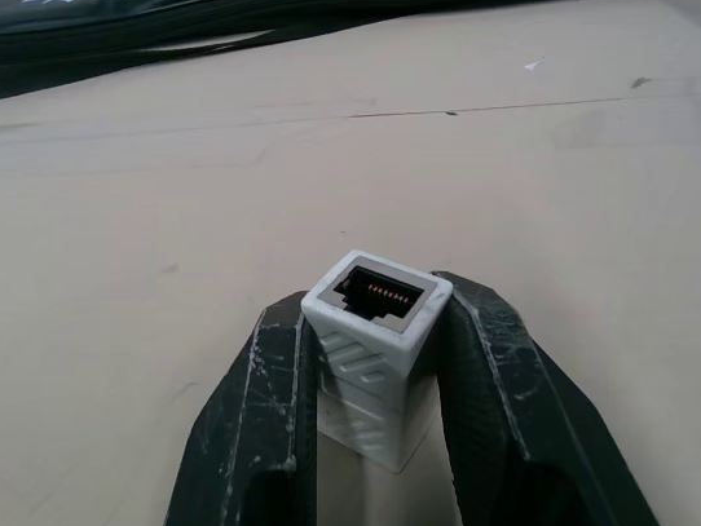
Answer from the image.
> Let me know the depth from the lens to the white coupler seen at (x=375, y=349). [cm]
7.7
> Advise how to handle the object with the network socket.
grip its sides gently, keeping the contacts clear
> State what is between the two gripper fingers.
a small block with a network port
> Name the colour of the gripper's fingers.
black
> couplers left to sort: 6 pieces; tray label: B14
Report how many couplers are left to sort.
6 pieces
